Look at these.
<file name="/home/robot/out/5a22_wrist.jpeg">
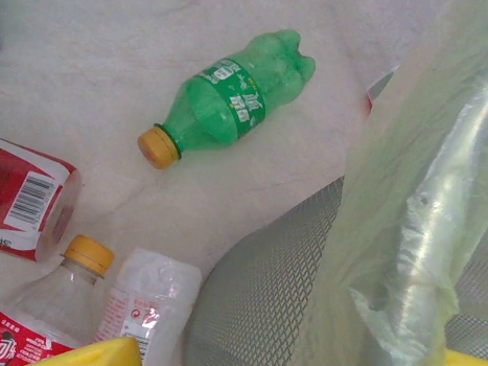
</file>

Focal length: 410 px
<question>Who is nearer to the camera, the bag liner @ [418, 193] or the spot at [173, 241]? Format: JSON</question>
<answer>{"result": "bag liner @ [418, 193]"}</answer>
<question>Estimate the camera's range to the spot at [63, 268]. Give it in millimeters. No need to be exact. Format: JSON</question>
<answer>{"result_mm": 269}</answer>
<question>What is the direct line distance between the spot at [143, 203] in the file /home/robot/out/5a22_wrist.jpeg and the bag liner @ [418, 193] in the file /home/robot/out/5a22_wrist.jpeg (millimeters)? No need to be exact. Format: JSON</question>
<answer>{"result_mm": 284}</answer>
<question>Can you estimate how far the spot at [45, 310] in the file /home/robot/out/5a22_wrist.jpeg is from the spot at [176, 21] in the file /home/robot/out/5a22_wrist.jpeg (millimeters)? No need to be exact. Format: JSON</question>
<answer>{"result_mm": 267}</answer>
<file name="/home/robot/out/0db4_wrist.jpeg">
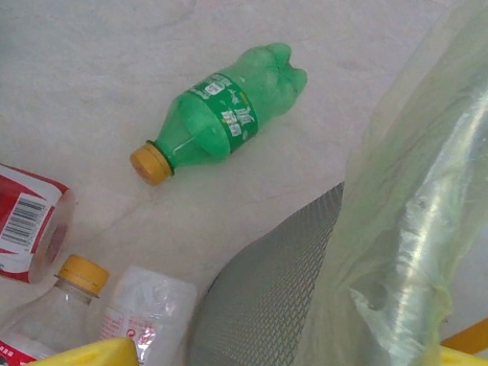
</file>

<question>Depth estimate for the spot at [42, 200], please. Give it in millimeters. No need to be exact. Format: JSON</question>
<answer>{"result_mm": 250}</answer>
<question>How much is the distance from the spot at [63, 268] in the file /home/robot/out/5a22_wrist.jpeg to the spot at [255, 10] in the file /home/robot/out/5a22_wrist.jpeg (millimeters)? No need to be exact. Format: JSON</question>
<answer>{"result_mm": 297}</answer>
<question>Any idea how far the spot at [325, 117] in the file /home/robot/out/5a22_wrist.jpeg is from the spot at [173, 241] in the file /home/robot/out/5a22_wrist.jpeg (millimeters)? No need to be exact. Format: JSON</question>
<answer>{"result_mm": 191}</answer>
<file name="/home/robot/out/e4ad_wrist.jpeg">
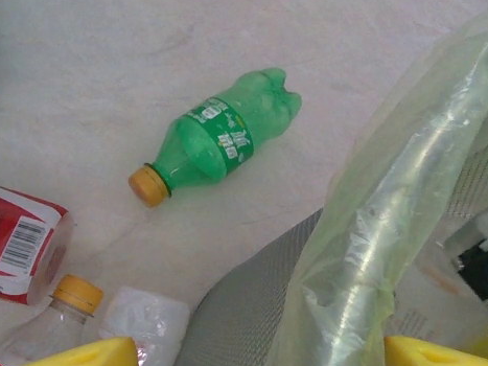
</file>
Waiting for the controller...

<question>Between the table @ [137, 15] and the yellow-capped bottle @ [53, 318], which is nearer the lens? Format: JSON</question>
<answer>{"result": "yellow-capped bottle"}</answer>
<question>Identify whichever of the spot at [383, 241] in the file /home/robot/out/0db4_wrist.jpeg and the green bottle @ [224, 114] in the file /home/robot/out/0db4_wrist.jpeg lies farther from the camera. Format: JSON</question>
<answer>{"result": "green bottle @ [224, 114] in the file /home/robot/out/0db4_wrist.jpeg"}</answer>
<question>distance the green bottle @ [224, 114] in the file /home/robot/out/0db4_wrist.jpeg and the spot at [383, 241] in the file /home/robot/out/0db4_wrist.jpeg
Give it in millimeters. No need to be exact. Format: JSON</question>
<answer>{"result_mm": 254}</answer>
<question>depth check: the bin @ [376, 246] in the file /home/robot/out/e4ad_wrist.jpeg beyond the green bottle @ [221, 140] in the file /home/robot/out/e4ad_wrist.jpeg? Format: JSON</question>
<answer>{"result": false}</answer>
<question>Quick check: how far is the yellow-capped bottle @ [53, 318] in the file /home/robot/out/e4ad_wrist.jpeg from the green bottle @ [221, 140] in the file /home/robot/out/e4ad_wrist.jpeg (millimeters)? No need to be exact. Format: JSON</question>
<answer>{"result_mm": 170}</answer>
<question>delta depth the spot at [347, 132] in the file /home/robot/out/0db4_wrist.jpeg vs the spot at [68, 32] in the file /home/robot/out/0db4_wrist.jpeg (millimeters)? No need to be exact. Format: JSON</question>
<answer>{"result_mm": 57}</answer>
